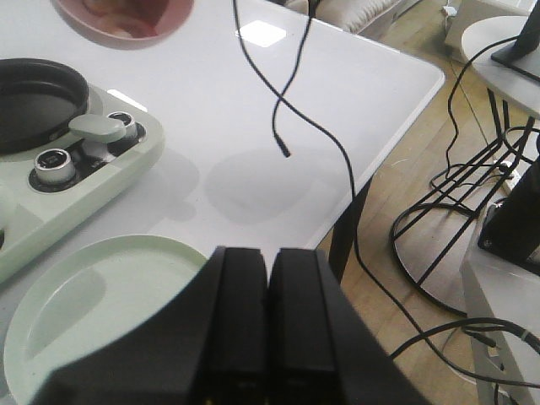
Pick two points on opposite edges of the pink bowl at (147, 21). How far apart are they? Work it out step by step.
True size ≈ 9.3 cm
Opposite edges: (69, 24), (181, 24)
Apparent size = 181 − 69 = 112 px
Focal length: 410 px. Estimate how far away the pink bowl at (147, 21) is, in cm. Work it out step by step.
Depth = focal length × true size ÷ apparent size = 410 × 9.3 ÷ 112 = 34.0 cm
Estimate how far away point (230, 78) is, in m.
0.691
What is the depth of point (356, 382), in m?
0.066
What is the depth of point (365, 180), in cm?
54.6
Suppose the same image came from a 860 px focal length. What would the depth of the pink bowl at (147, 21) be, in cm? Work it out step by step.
Depth = focal length × true size ÷ apparent size = 860 × 9.3 ÷ 112 = 71.4 cm
